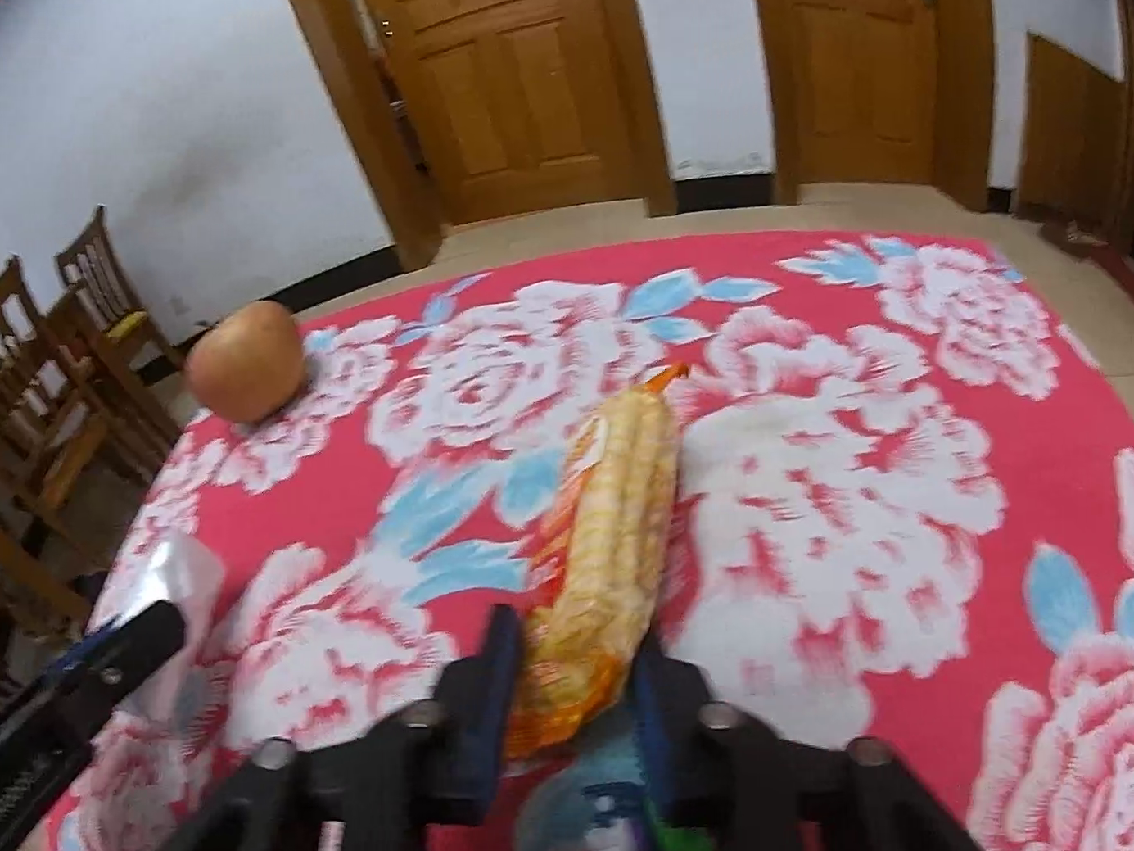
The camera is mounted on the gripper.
Set the gripper width for the snack pack @ (600, 540): how wide is it? 3.2 centimeters.
